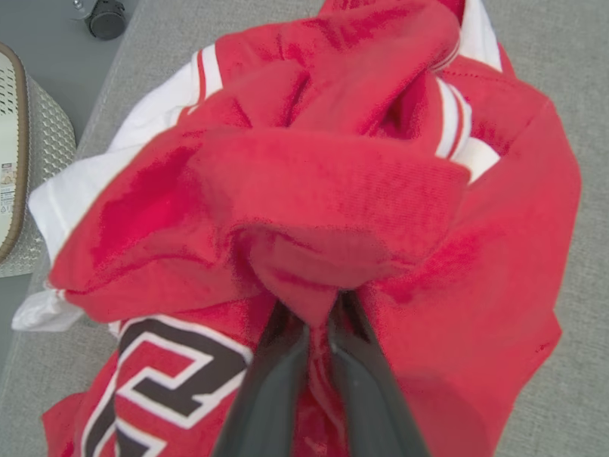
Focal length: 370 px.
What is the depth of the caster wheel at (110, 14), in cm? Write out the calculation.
Actual size ≈ 6.6 cm
Edges: (97, 37), (118, 2)
Size in pixels = √((118 − 97)² + (37 − 2)²) = 41 px
Depth = focal length × actual size ÷ size in pixels = 370 × 6.6 ÷ 41 = 59.6 cm
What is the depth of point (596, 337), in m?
0.170
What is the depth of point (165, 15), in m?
0.224
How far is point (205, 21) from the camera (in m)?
0.214
